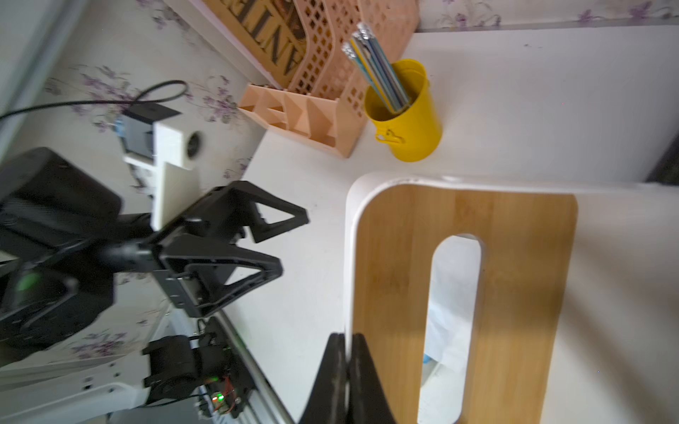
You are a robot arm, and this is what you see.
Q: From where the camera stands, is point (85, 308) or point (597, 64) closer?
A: Point (85, 308)
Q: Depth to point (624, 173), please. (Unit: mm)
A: 276mm
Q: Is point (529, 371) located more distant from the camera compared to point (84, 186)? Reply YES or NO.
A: NO
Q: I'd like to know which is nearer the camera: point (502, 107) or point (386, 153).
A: Point (502, 107)
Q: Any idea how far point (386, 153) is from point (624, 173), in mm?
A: 306mm
